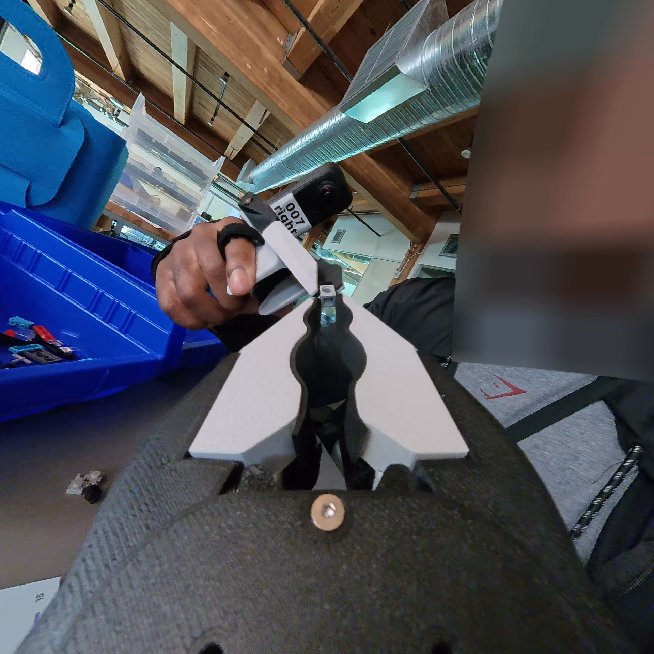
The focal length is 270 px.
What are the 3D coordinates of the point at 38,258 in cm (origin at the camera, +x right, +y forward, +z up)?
(-32.7, 31.1, 7.8)

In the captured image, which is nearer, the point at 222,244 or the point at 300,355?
the point at 300,355

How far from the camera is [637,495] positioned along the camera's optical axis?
20.3cm

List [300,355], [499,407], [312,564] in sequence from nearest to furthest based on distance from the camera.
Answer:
[312,564]
[300,355]
[499,407]

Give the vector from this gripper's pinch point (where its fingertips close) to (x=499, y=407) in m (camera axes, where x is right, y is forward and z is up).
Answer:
(0.183, 0.139, -0.101)

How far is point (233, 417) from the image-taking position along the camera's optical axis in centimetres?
7.2

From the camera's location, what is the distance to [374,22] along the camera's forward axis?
247.5 centimetres

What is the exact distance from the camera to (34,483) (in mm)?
170

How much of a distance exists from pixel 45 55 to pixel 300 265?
49.3 cm

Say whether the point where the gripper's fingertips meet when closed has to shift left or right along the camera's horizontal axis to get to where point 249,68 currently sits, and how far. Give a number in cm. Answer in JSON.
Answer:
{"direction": "left", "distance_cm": 85.6}

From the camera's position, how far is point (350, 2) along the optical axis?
83.13 inches

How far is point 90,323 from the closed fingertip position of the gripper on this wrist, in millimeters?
298

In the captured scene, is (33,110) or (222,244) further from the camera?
(33,110)

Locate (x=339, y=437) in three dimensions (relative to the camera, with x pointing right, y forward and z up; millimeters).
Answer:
(20, 433, -175)

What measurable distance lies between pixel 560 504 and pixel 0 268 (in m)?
0.609

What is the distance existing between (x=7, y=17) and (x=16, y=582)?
56.4cm

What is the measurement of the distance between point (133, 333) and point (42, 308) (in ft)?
0.379

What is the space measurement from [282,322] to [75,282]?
330 millimetres

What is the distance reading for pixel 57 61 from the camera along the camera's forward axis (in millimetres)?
351

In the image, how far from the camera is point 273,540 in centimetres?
4.7

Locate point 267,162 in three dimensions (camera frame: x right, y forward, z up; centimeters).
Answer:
(-96.8, 447.1, 268.3)

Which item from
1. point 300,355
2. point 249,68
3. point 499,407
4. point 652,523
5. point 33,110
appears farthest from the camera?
point 249,68

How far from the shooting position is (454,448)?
0.065 meters

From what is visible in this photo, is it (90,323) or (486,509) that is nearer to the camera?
(486,509)

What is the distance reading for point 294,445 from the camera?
0.238 feet

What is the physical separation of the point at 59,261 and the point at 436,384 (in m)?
0.416

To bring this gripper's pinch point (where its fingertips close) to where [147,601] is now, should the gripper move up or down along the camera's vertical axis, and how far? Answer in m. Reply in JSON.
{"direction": "down", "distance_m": 0.057}
